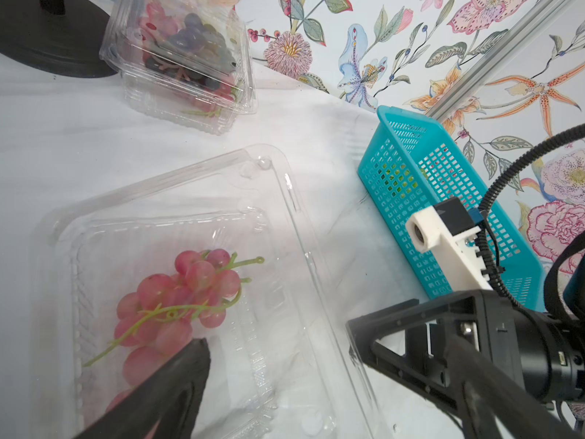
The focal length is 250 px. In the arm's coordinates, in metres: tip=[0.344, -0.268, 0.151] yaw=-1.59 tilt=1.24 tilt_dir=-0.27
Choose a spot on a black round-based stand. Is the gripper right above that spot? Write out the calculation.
Black round-based stand: at (48, 34)
Spot straight below the gripper: (224, 390)
Error right in the picture ~ -0.225 m
Error up in the picture ~ 0.236 m
Picture right, in the arm's axes = (cos(yaw), sin(yaw)) = (cos(-1.59), sin(-1.59)) = (-0.019, -1.000)
Picture up, in the arm's axes = (-sin(yaw), cos(yaw)) = (1.000, -0.019)
Move = error right * picture right + error up * picture up = -0.225 * (-0.019, -1.000) + 0.236 * (1.000, -0.019) = (0.240, 0.221) m
Target = tip + move = (0.344, -0.268) + (0.240, 0.221) = (0.584, -0.047) m
Distance to move = sqrt(0.240**2 + 0.221**2) = 0.326 m
Lined up (within 0.02 m)? 0.326 >= 0.02, so no
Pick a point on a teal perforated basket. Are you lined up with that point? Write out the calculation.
Teal perforated basket: at (416, 169)
Spot straight below the gripper: (224, 390)
Error right in the picture ~ 0.161 m
Error up in the picture ~ 0.229 m
Picture right, in the arm's axes = (cos(yaw), sin(yaw)) = (cos(-1.59), sin(-1.59)) = (-0.019, -1.000)
Picture up, in the arm's axes = (-sin(yaw), cos(yaw)) = (1.000, -0.019)
Move = error right * picture right + error up * picture up = 0.161 * (-0.019, -1.000) + 0.229 * (1.000, -0.019) = (0.226, -0.165) m
Target = tip + move = (0.344, -0.268) + (0.226, -0.165) = (0.570, -0.433) m
Distance to move = sqrt(0.226**2 + (-0.165)**2) = 0.280 m
Lined up (within 0.02 m)? 0.280 >= 0.02, so no
